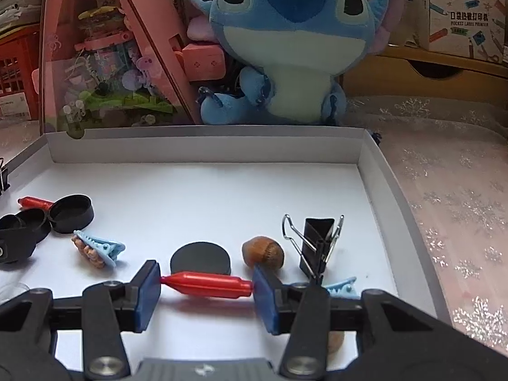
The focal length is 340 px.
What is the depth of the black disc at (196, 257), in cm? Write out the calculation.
True size ≈ 3.3 cm
Edges: (171, 257), (229, 258)
Size in the image = √((229 - 171)² + (258 - 257)²) = 58 px
Distance = focal length × true size / size in the image = 340 × 3.3 / 58 = 19.3 cm
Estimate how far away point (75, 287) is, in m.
0.180
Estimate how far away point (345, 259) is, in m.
0.181
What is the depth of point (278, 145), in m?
0.268
